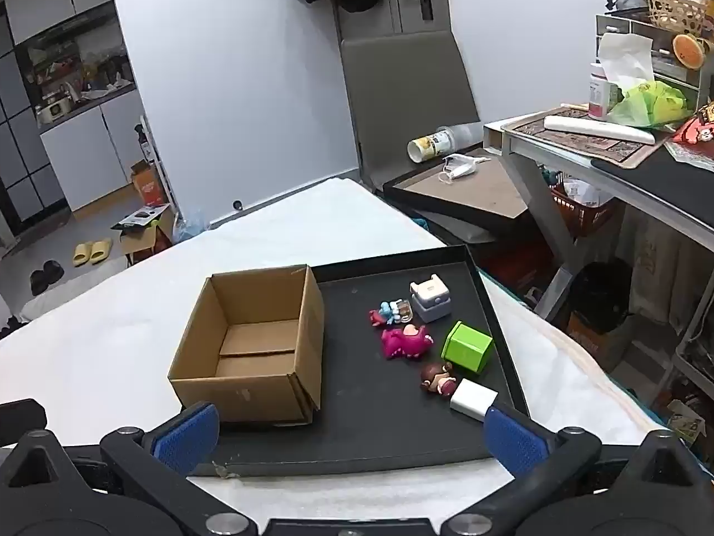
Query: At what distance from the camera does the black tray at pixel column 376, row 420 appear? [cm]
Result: 47.4 cm
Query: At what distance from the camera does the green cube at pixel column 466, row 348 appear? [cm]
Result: 47.6 cm
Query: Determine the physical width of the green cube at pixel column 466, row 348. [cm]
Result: 5.4 cm
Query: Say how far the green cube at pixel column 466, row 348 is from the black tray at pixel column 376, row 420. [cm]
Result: 13.6 cm
